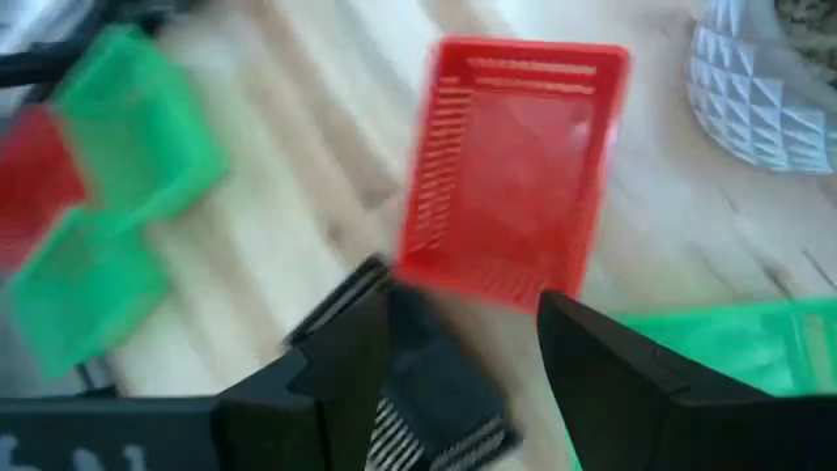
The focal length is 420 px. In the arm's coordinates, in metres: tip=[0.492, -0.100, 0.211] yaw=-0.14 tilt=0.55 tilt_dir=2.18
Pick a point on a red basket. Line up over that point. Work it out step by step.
Red basket: at (509, 170)
Where the gripper would land: (551, 274)
Gap right in the picture ≈ -0.029 m
Gap up in the picture ≈ 0.075 m
Picture right, in the arm's axes = (cos(yaw), sin(yaw)) = (cos(-0.14), sin(-0.14)) = (0.990, -0.140)
Picture up, in the arm's axes = (-sin(yaw), cos(yaw)) = (0.140, 0.990)
Move = gap right × picture right + gap up × picture up = -0.029 × (0.990, -0.140) + 0.075 × (0.140, 0.990) = (-0.018, 0.078) m
New position = tip + move = (0.492, -0.100) + (-0.018, 0.078) = (0.474, -0.022) m
Length of the move = √((-0.018)² + 0.078²) = 0.080 m
Lined up to begin with (within 0.02 m)? 0.080 ≥ 0.02, so no
